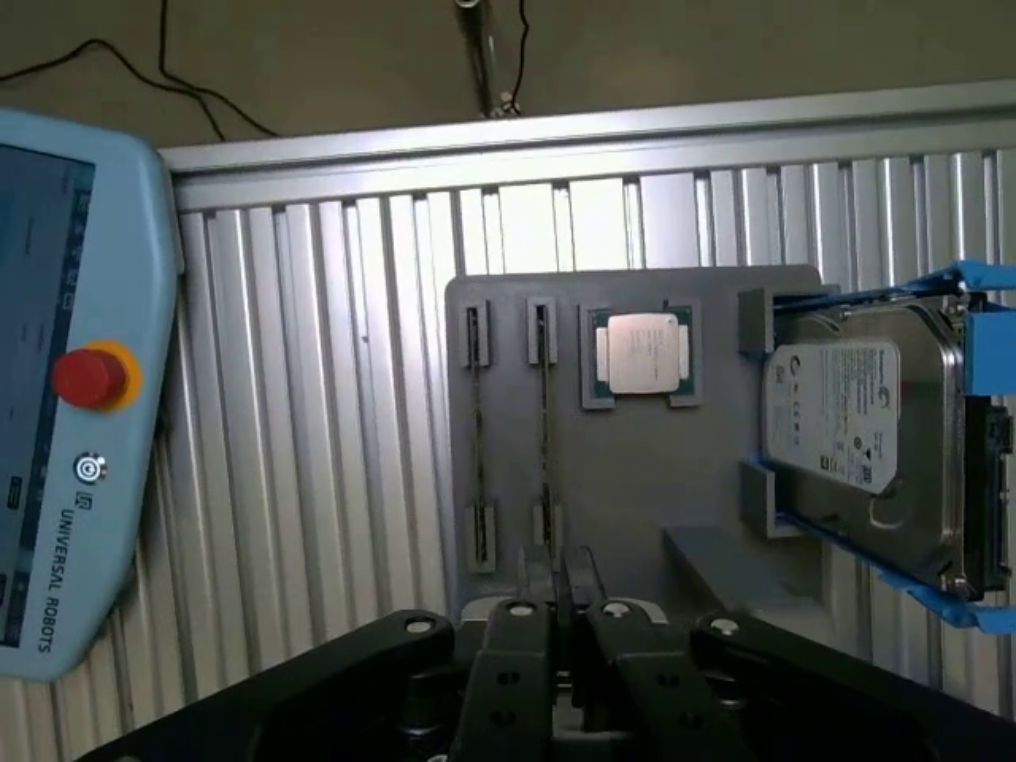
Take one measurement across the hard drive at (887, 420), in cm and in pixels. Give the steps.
Actual size ~ 10.0 cm
Endpoints: (887, 302), (887, 567)
Size in the image = 567 - 302 = 265 px
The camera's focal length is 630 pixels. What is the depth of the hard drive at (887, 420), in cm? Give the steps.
Depth = focal length * actual size / size in the image = 630 * 10.0 / 265 = 23.8 cm
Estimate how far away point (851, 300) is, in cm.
26.0
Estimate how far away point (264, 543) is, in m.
0.36
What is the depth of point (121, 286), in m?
0.32
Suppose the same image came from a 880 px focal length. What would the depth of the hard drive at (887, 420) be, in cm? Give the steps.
Depth = focal length * actual size / size in the image = 880 * 10.0 / 265 = 33.2 cm
